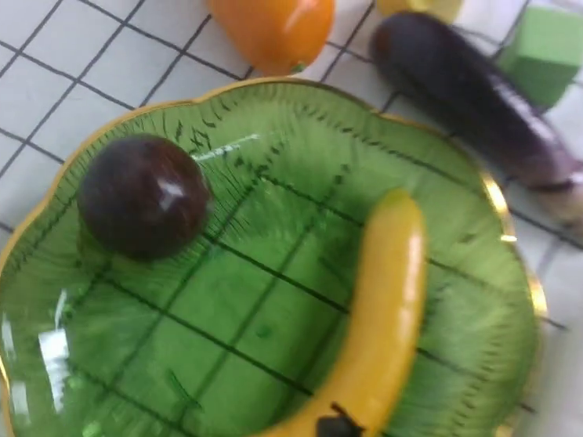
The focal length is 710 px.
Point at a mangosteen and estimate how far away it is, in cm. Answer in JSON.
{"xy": [143, 196], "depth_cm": 30.1}
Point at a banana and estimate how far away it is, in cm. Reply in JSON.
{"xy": [365, 369], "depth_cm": 30.0}
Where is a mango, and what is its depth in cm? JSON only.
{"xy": [275, 27], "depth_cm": 34.9}
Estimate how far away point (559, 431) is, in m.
0.31
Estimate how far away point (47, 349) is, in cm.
32.6
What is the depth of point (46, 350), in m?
0.33
